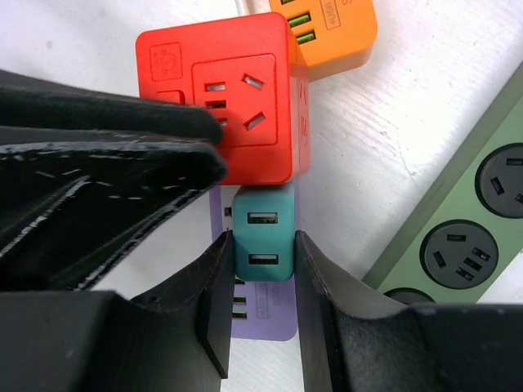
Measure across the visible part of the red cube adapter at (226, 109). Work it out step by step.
Physical size ≈ 5.8 cm
Endpoints: (217, 20), (234, 184)
Size in the image = √((234 − 217)² + (184 − 20)²) = 165 px
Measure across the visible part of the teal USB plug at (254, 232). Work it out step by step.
Physical size ≈ 2.6 cm
Endpoints: (233, 233), (294, 232)
Size in the image = √((294 − 233)² + (233 − 232)²) = 61 px
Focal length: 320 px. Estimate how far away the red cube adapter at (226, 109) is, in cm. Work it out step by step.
Depth = focal length × physical size / size in the image = 320 × 5.8 / 165 = 11.2 cm
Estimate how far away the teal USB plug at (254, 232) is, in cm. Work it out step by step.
Depth = focal length × physical size / size in the image = 320 × 2.6 / 61 = 13.6 cm
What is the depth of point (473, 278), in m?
0.164
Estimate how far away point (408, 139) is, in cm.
18.8
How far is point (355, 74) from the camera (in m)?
0.189
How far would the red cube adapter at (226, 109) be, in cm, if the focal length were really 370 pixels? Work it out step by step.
Depth = focal length × physical size / size in the image = 370 × 5.8 / 165 = 13.0 cm
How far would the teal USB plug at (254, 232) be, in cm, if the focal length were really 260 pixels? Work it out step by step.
Depth = focal length × physical size / size in the image = 260 × 2.6 / 61 = 11.1 cm
